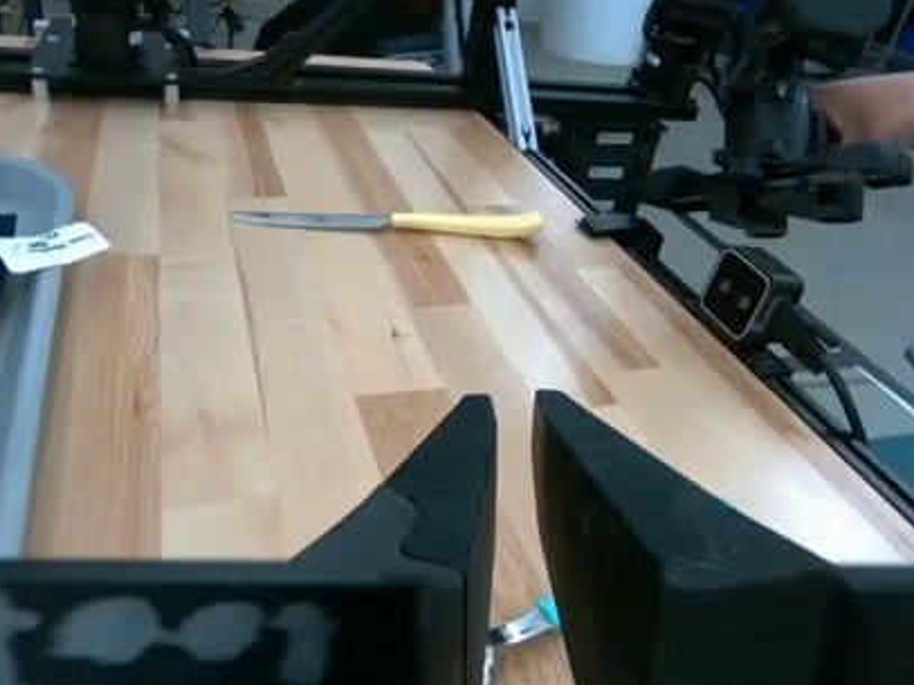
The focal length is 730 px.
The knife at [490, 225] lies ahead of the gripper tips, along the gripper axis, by 41.0 centimetres.
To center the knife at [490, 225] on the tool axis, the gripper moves 1.5 centimetres to the right and 7.3 centimetres down.
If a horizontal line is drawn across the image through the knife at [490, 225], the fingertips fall below it.
